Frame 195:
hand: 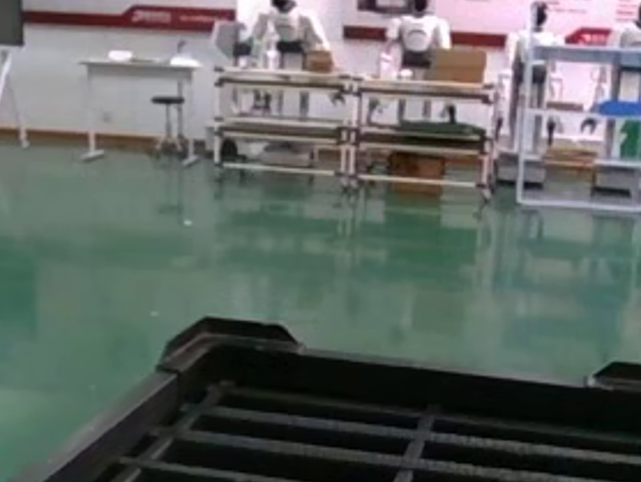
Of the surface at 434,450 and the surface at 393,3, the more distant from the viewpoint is the surface at 393,3.
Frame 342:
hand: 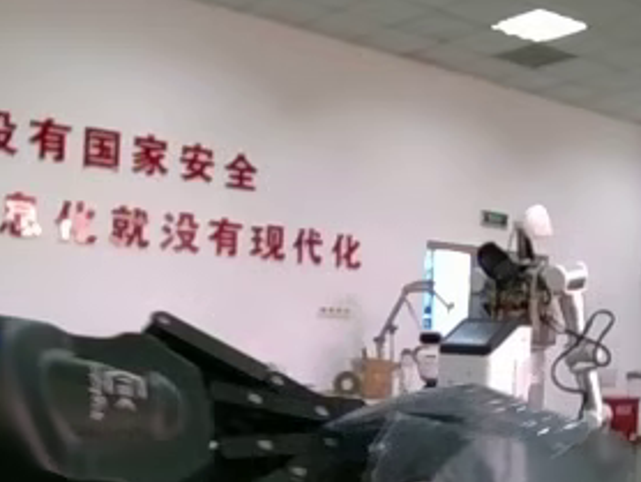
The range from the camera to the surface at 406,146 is 7.16 metres.
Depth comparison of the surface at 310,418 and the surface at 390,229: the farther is the surface at 390,229.
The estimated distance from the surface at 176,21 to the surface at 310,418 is 6.31 metres.
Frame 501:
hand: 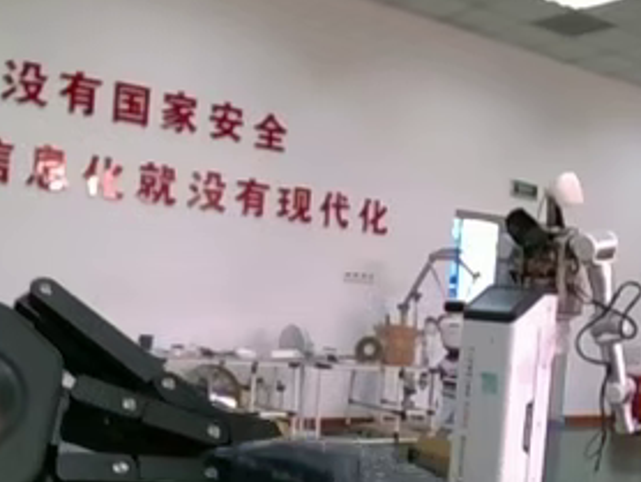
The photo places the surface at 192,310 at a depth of 6.31 metres.
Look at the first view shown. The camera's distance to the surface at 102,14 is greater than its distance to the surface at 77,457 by 6.41 metres.
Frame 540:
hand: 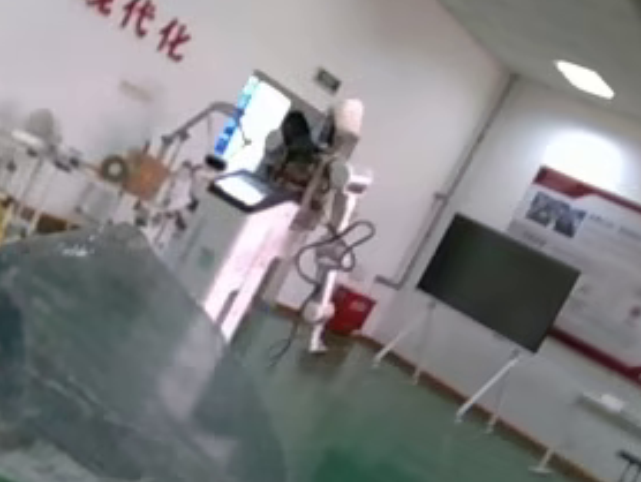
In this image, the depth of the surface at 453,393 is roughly 7.93 metres.
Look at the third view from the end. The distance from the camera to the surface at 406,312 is 6.95 metres.
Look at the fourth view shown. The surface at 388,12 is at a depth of 8.64 metres.
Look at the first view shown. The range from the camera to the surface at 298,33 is 6.23 metres.
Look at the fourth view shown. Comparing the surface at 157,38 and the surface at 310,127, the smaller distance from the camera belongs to the surface at 310,127.
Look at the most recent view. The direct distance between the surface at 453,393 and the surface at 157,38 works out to 3.87 metres.
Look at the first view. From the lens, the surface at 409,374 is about 0.58 metres away.
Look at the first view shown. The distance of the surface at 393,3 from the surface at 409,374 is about 6.21 metres.
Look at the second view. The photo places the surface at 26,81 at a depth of 5.91 metres.
